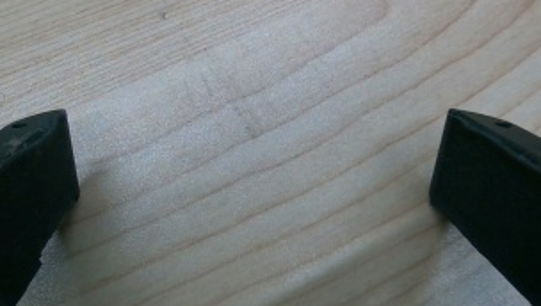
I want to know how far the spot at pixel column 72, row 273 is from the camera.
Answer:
Approx. 8.6 cm
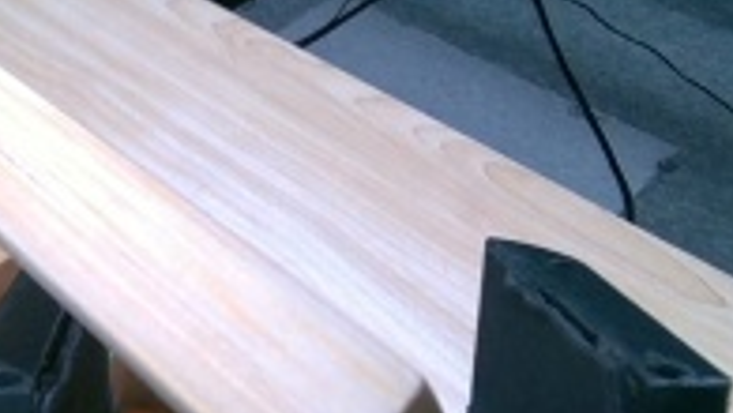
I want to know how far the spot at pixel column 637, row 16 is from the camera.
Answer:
Approx. 168.2 cm
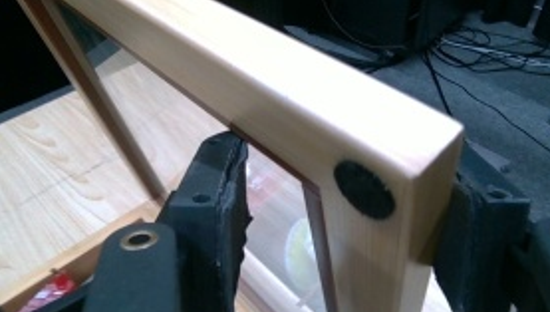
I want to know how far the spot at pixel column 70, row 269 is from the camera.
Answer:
Approx. 31.4 cm
